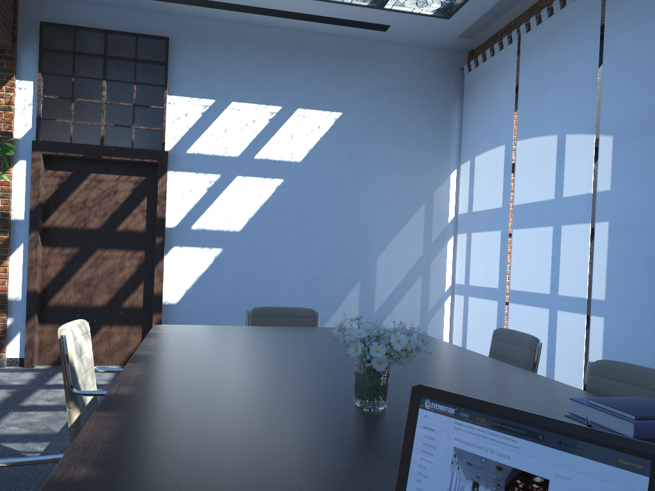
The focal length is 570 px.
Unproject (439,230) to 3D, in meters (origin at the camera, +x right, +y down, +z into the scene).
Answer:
(1.42, -0.48, 7.15)

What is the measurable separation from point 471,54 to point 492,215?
225 centimetres

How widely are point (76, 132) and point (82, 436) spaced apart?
18.1 feet

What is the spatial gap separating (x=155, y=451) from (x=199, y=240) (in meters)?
5.32

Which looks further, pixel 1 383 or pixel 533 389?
pixel 1 383

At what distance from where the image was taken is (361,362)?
71.2 inches

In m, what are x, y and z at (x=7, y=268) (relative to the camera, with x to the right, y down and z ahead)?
(-3.41, 0.01, 6.03)

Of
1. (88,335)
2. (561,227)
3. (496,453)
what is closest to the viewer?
(496,453)

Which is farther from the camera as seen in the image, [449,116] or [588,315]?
[449,116]

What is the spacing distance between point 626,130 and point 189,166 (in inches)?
174

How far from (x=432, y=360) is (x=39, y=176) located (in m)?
5.05

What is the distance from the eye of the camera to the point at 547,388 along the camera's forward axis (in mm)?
2280

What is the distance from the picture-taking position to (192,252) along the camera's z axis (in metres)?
6.50

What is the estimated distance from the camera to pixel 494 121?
630 centimetres

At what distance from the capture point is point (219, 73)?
21.4ft

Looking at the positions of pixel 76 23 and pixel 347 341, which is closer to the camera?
pixel 347 341

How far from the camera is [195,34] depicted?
21.2 ft

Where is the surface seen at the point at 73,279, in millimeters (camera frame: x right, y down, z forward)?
(-2818, 129, 6283)

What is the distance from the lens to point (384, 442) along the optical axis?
4.94ft

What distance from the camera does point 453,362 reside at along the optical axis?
2790 millimetres

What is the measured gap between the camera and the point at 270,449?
1.41 metres

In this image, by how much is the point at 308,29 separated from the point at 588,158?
11.9ft

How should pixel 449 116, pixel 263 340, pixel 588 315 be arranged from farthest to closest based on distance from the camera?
pixel 449 116 > pixel 588 315 > pixel 263 340
